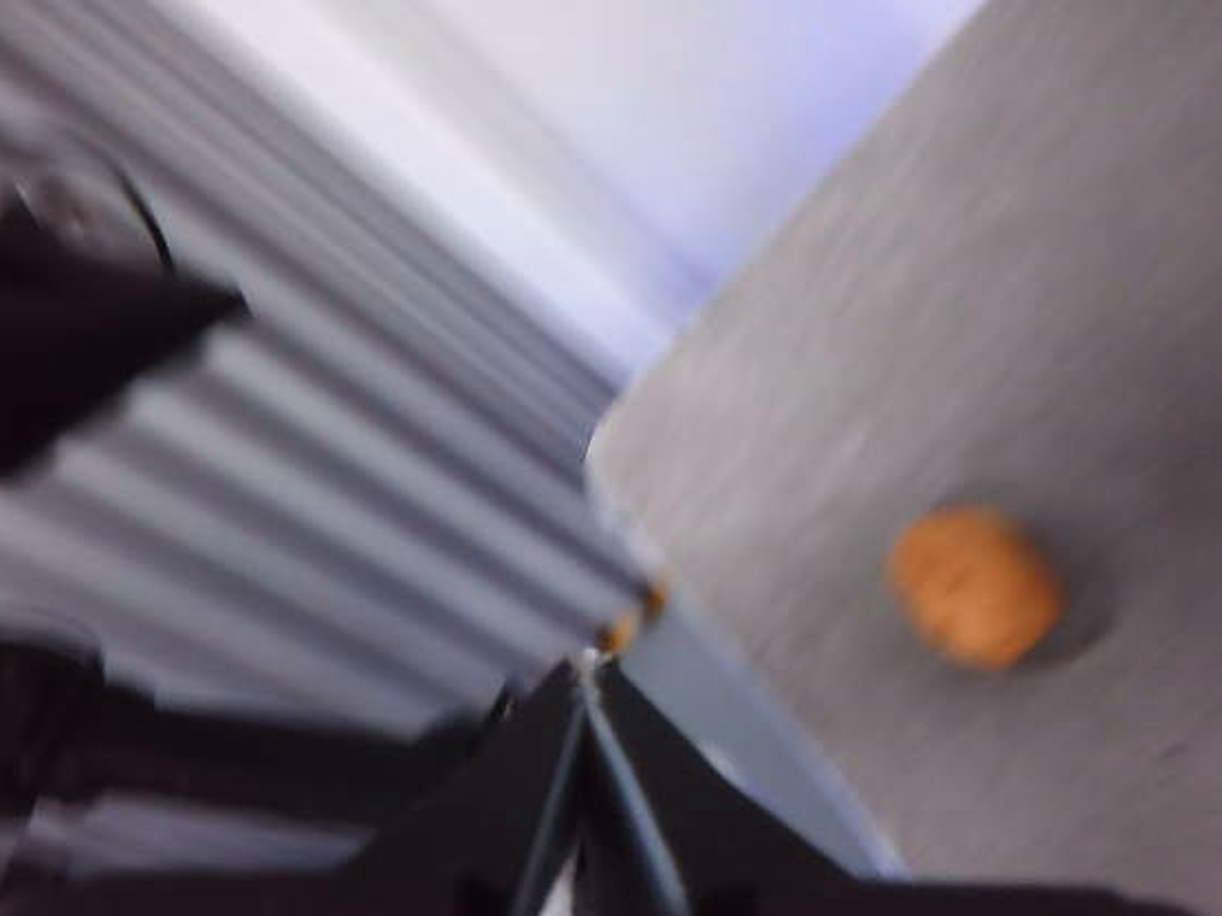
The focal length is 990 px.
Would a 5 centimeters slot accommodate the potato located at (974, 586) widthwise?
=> no
